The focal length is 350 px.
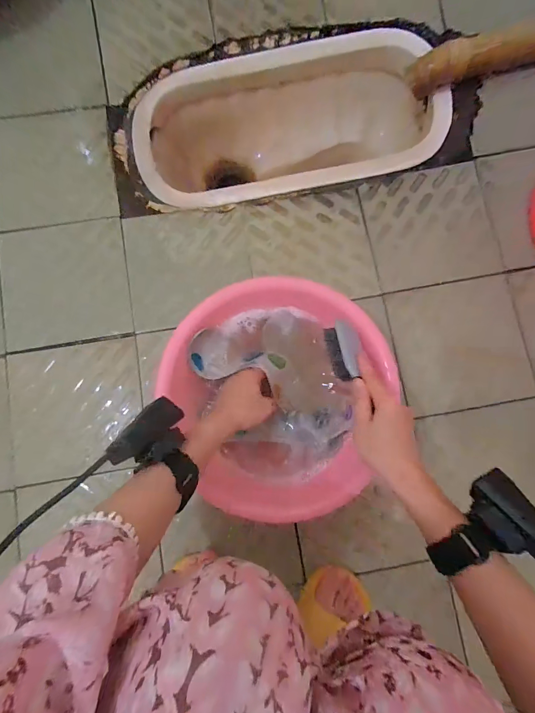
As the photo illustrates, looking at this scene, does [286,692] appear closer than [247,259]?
Yes

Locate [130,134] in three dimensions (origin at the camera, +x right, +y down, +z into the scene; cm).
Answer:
(-24.4, -39.5, 61.3)

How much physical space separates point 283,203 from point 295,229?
5.1 centimetres

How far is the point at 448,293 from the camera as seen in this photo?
0.551 meters

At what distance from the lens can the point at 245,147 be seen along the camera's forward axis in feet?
2.512

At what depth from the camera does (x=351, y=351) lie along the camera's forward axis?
1.361ft

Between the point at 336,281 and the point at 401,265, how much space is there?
115mm

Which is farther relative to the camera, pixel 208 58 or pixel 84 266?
pixel 208 58

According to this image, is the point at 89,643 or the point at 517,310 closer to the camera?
the point at 89,643

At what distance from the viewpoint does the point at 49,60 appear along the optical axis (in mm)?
579

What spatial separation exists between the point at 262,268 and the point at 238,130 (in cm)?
38.7

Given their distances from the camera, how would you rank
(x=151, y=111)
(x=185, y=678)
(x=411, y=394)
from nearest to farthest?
(x=185, y=678) → (x=411, y=394) → (x=151, y=111)

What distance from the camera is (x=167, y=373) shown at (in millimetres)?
441

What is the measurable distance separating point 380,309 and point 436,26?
19.90 inches

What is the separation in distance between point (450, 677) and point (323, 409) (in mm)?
321

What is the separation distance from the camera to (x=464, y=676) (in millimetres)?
184

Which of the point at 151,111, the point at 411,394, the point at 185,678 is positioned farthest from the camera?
the point at 151,111

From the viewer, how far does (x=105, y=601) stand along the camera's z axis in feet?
0.657

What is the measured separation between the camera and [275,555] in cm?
49.2

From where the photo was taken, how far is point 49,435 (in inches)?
20.87

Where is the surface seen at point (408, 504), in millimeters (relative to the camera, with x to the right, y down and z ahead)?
(125, 131, 305)

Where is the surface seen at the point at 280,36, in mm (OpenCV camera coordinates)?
(22, -565, 610)

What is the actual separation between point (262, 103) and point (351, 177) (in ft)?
0.963
